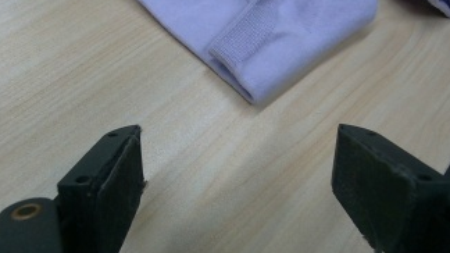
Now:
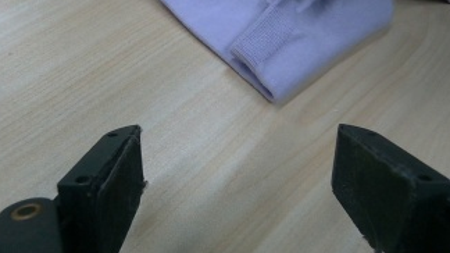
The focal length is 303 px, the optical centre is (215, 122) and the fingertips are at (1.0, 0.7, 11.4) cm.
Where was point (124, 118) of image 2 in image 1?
[97, 123]
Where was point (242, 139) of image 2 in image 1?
[221, 143]
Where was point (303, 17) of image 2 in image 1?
[284, 14]
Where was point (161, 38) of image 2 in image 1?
[138, 38]
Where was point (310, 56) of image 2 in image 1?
[291, 55]
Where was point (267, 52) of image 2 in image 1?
[246, 51]
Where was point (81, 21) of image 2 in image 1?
[54, 22]
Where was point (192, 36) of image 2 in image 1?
[170, 36]
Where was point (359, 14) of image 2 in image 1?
[342, 11]
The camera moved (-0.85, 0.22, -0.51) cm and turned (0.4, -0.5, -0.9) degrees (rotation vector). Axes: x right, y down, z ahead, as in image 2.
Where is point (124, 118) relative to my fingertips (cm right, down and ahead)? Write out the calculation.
In image 1: (97, 123)
Lens distortion: small
Corrected for the turn = (97, 123) rotated by (-0.4, 0.5, 0.9) degrees = (100, 123)
Disparity in x = 100 - 124 = -24 px
Pixels from centre = 100 - 215 = -115 px
Depth = (focal length * move right - pixels from centre * move ahead) / disparity = (303 * (-0.85) - (-115) * (-0.51)) / (-24) = (-257.55 - 58.65) / (-24) = -316.2 / (-24) = 13.2 cm
Right of the camera = (x - centre x) * depth / focal length = (124 - 215) * 13.2 / 303 = -4.0 cm
Down from the camera = (y - centre y) * depth / focal length = (118 - 122) * 13.2 / 303 = -0.2 cm
From the fingertips = (right, down, depth) - fingertips = (-4.0, -0.2, 13.2) - (1.0, 0.7, 11.4) = (-5.0, -0.9, 1.8) cm
Between the fingers? no
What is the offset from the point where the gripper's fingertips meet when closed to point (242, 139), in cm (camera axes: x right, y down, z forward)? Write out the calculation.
In image 1: (221, 143)
Lens distortion: small
Corrected for the turn = (221, 143) rotated by (-0.4, 0.5, 0.9) degrees = (223, 145)
Disparity in x = 223 - 242 = -19 px
Pixels from centre = 223 - 215 = 8 px
Depth = (focal length * move right - pixels from centre * move ahead) / disparity = (303 * (-0.85) - 8 * (-0.51)) / (-19) = (-257.55 - (-4.08)) / (-19) = -253.47 / (-19) = 13.3 cm
Right of the camera = (x - centre x) * depth / focal length = (242 - 215) * 13.3 / 303 = 1.2 cm
Down from the camera = (y - centre y) * depth / focal length = (139 - 122) * 13.3 / 303 = 0.7 cm
From the fingertips = (right, down, depth) - fingertips = (1.2, 0.7, 13.3) - (1.0, 0.7, 11.4) = (0.2, 0.0, 1.9) cm
Between the fingers? no
